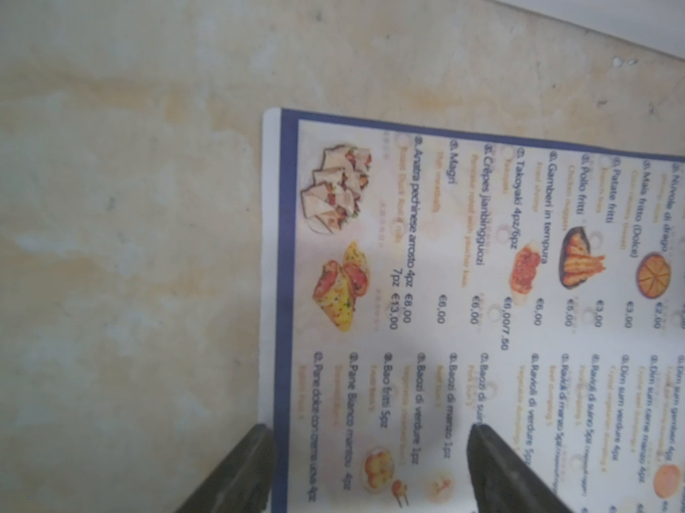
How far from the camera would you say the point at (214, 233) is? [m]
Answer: Its depth is about 0.090 m.
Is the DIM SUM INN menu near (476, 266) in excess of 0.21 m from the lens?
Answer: no
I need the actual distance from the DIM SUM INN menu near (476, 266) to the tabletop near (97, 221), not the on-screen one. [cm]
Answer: About 11.7 cm, straight-line.
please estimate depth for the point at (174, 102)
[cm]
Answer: 8.9 cm or so.
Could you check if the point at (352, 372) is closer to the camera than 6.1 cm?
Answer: no
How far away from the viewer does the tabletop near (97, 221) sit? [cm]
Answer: Somewhere near 8.8 cm.
